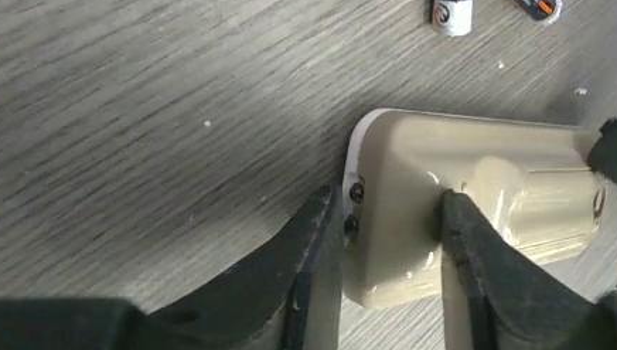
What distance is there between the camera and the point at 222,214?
0.14 m

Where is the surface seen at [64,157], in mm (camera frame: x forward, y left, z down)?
(111, 41, -3)

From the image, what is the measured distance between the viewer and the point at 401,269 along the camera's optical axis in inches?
5.92

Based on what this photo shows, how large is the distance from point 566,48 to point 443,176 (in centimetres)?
9.0

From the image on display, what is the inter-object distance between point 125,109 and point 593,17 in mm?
170

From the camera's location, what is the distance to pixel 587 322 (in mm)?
39

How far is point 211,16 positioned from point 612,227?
0.27 meters

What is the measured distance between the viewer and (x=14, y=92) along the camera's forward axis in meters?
0.10

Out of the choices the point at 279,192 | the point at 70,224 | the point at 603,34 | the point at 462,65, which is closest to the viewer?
the point at 70,224

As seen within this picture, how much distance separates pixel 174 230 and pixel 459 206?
0.06 m

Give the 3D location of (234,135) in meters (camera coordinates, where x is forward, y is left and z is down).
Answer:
(0.131, 0.015, -0.008)

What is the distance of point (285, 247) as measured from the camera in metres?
0.11

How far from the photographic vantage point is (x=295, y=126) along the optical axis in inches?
5.50

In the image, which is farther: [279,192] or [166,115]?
[279,192]

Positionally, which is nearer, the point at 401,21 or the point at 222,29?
the point at 222,29

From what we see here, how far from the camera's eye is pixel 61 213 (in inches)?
4.53

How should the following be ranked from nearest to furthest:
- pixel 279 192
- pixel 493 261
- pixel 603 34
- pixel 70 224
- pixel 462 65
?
1. pixel 493 261
2. pixel 70 224
3. pixel 279 192
4. pixel 462 65
5. pixel 603 34

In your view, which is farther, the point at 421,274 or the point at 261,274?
the point at 421,274

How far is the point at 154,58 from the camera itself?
11.3cm

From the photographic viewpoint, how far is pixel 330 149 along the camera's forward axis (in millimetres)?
150

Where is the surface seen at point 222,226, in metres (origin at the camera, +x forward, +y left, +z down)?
(0.139, 0.018, 0.011)

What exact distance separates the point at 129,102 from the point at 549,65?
0.476 feet

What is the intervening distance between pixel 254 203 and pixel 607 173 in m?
0.13
